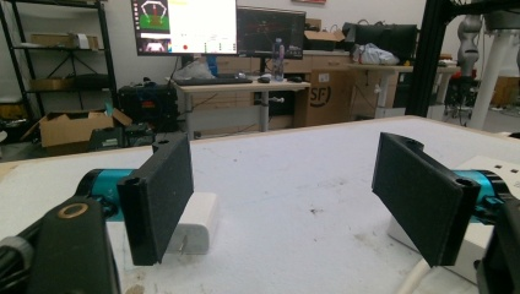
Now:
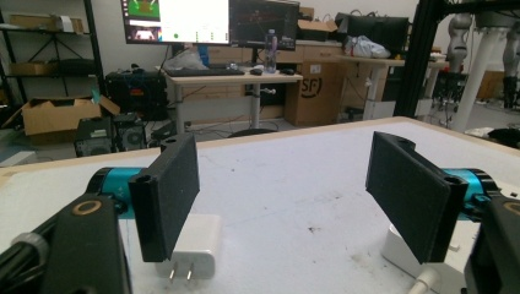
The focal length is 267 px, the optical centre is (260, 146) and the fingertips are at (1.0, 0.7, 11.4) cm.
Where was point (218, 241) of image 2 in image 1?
[215, 219]
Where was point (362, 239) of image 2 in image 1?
[367, 220]
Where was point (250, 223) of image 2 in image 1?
[250, 206]
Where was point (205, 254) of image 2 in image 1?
[199, 225]
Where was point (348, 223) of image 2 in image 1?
[353, 206]
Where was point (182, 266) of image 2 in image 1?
[174, 240]
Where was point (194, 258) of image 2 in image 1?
[187, 230]
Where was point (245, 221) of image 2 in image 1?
[245, 203]
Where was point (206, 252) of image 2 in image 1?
[200, 224]
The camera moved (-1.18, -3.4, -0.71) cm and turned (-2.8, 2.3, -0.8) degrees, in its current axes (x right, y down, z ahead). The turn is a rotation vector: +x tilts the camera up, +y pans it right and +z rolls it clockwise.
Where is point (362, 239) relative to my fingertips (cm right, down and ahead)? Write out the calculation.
In image 1: (367, 220)
Lens distortion: small
Without the rotation = (367, 220) rotated by (2.8, -2.3, 0.8) degrees = (353, 207)
Shift in y = 207 - 239 = -32 px
Pixels from centre = 207 - 146 = 61 px
Depth = (focal length * move down - pixels from centre * move ahead) / shift = (267 * (-3.4) - 61 * (-0.71)) / (-32) = (-907.8 - (-43.31)) / (-32) = -864.49 / (-32) = 27.0 cm
Right of the camera = (x - centre x) * depth / focal length = (362 - 260) * 27.0 / 267 = 10.3 cm
Down from the camera = (y - centre y) * depth / focal length = (239 - 146) * 27.0 / 267 = 9.4 cm
From the fingertips = (right, down, depth) - fingertips = (10.3, 9.4, 27.0) - (1.0, 0.7, 11.4) = (9.3, 8.7, 15.6) cm
Is that point where the fingertips would close? no
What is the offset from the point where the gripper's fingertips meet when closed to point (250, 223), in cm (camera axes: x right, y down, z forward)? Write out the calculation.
In image 1: (250, 206)
Lens distortion: small
Without the rotation = (250, 206) rotated by (2.8, -2.3, 0.8) degrees = (239, 192)
Shift in y = 192 - 223 = -31 px
Pixels from centre = 192 - 146 = 46 px
Depth = (focal length * move down - pixels from centre * move ahead) / shift = (267 * (-3.4) - 46 * (-0.71)) / (-31) = (-907.8 - (-32.66)) / (-31) = -875.14 / (-31) = 28.2 cm
Right of the camera = (x - centre x) * depth / focal length = (250 - 260) * 28.2 / 267 = -1.1 cm
Down from the camera = (y - centre y) * depth / focal length = (223 - 146) * 28.2 / 267 = 8.1 cm
From the fingertips = (right, down, depth) - fingertips = (-1.1, 8.1, 28.2) - (1.0, 0.7, 11.4) = (-2.1, 7.4, 16.8) cm
Is that point where the fingertips would close? no
